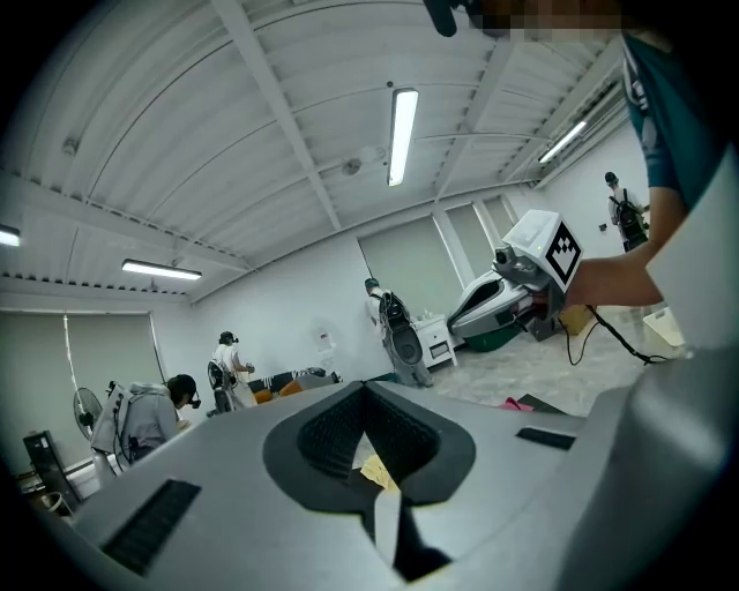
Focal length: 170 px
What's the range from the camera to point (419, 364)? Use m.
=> 2.259 metres.
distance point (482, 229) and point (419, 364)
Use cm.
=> 318.4 centimetres.
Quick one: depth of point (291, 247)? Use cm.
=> 304.4 centimetres.
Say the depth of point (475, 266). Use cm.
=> 324.9 centimetres.
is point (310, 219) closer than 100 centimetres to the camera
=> No.
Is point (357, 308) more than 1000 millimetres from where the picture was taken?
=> Yes.
